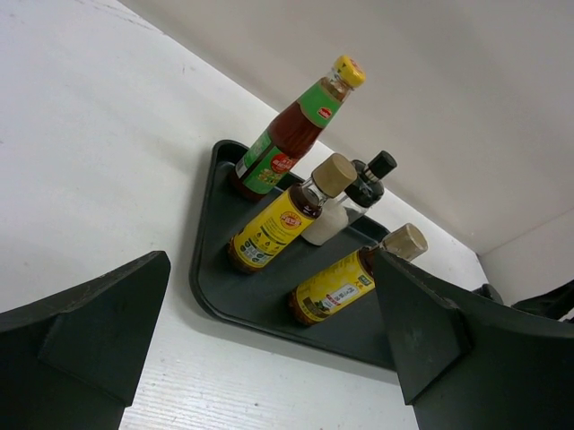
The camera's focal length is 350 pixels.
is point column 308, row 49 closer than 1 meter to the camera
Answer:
yes
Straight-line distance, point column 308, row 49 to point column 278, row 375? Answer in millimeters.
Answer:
about 495 millimeters
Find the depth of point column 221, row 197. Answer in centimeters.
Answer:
about 40.2 centimeters
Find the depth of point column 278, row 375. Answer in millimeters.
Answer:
about 316 millimeters
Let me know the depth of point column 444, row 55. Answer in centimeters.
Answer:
about 56.5 centimeters
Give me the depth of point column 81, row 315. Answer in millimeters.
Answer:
about 87 millimeters
